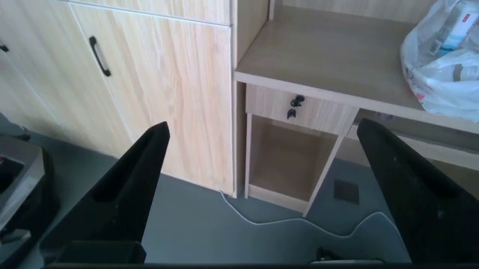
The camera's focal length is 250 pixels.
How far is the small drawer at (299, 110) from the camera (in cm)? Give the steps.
Real size ≈ 26.4 cm
Endpoints: (246, 99), (352, 122)
Apparent size = √((352 − 246)² + (122 − 99)²) = 108 px
Depth = focal length × real size / apparent size = 250 × 26.4 / 108 = 61.1 cm
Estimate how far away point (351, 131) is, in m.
0.615
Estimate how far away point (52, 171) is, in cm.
96.9
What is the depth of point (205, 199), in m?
1.029
